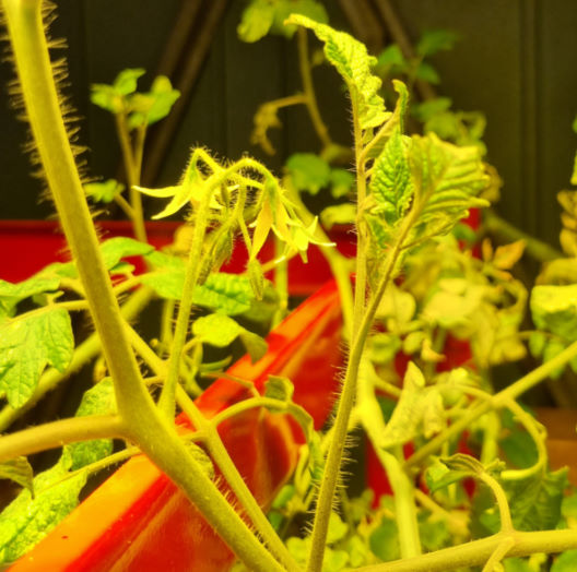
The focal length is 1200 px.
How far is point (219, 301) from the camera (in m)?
0.42
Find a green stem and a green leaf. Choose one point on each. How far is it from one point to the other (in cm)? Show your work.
Green stem: pixel (185, 307), depth ≈ 32.7 cm
Green leaf: pixel (351, 70), depth ≈ 30.4 cm
Offset across the image ≈ 7.5 cm
Depth offset = 32.7 - 30.4 = 2.3 cm
Total distance = √(offset across the image² + depth offset²) = √(7.5² + 2.3²) = 7.8 cm
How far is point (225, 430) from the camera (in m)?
0.38
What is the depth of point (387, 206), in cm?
27.3
